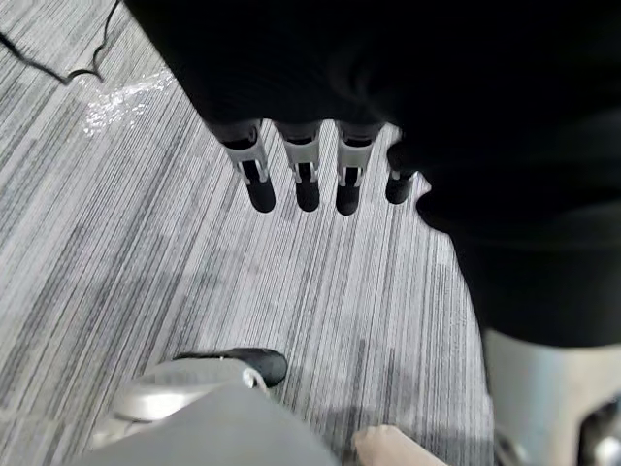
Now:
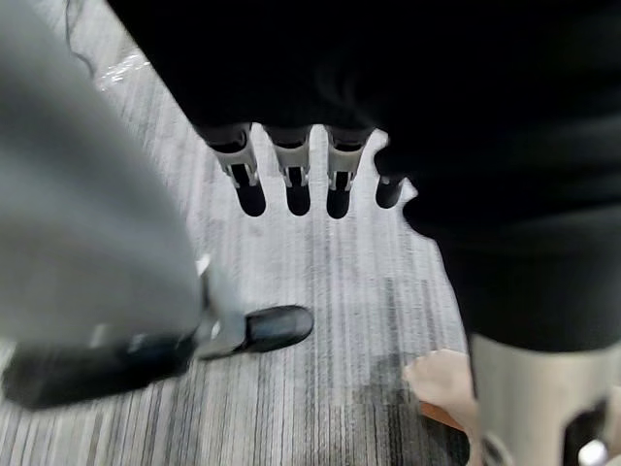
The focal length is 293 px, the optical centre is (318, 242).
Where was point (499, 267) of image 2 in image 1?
on the gripper
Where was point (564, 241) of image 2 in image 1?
on the gripper
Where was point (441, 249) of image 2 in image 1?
on the gripper
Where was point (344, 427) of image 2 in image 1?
out of view
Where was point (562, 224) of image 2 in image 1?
on the gripper
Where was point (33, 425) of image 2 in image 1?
out of view
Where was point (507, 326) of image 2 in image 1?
on the gripper
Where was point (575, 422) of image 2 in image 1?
on the gripper
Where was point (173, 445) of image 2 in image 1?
out of view
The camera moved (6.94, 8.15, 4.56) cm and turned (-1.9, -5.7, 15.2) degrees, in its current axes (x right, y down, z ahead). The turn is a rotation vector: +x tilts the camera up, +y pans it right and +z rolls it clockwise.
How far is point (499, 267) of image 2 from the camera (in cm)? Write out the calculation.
Match in image 1: it moves with the camera, so can't triangulate
Estimated depth ≈ 7.0 cm
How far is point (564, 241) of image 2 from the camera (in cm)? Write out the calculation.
Match in image 1: it moves with the camera, so can't triangulate
Estimated depth ≈ 5.9 cm
